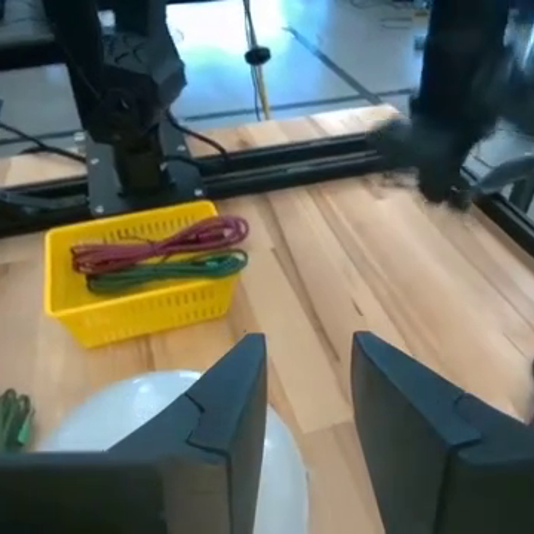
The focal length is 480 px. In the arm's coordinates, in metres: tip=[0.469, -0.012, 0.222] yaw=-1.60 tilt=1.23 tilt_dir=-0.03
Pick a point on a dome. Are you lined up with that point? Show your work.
Dome: at (125, 414)
Where the gripper would land if lowered vertically: (301, 494)
Gap right in the picture ≈ -0.061 m
Gap up in the picture ≈ 0.024 m
Picture right, in the arm's axes = (cos(yaw), sin(yaw)) = (cos(-1.60), sin(-1.60)) = (-0.029, -1.000)
Picture up, in the arm's axes = (-sin(yaw), cos(yaw)) = (1.000, -0.029)
Move = gap right * picture right + gap up * picture up = -0.061 * (-0.029, -1.000) + 0.024 * (1.000, -0.029) = (0.026, 0.060) m
New position = tip + move = (0.469, -0.012) + (0.026, 0.060) = (0.495, 0.048) m
Length of the move = sqrt(0.026^2 + 0.060^2) = 0.065 m
Lined up (within 0.02 m)? 0.065 >= 0.02, so no
